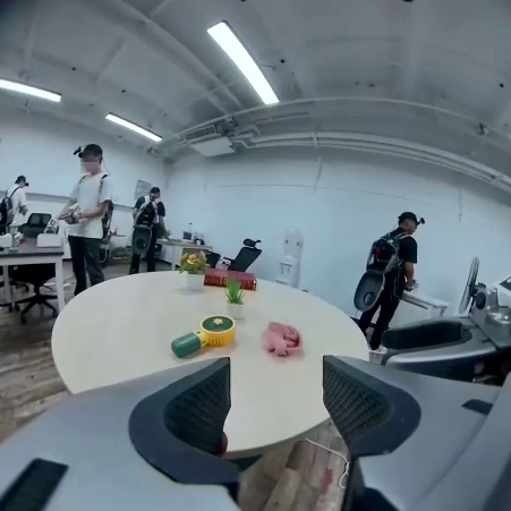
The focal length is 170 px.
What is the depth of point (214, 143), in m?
2.91
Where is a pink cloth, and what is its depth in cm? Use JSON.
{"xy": [280, 339], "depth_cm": 35.4}
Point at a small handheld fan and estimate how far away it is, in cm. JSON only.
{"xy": [216, 331], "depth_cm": 33.9}
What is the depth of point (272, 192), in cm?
309.9
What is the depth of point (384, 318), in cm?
173.2
